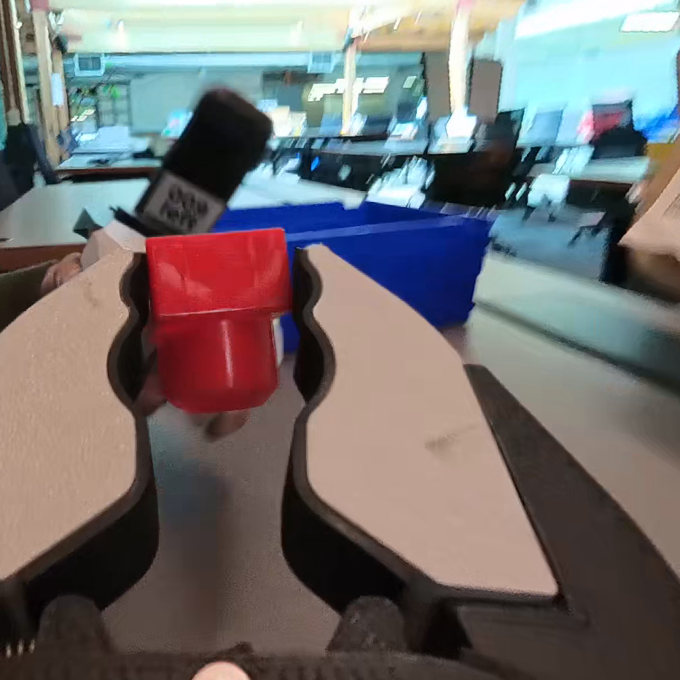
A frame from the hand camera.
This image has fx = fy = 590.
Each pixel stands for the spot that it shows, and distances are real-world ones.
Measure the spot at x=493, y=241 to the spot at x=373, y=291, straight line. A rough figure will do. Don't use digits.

Four hundred forty-eight centimetres

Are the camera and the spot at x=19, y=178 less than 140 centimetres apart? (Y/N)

N

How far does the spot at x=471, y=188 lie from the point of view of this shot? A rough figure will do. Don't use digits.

Three hundred seventy-one centimetres

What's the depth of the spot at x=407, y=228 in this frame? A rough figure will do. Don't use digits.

Fifty-two centimetres

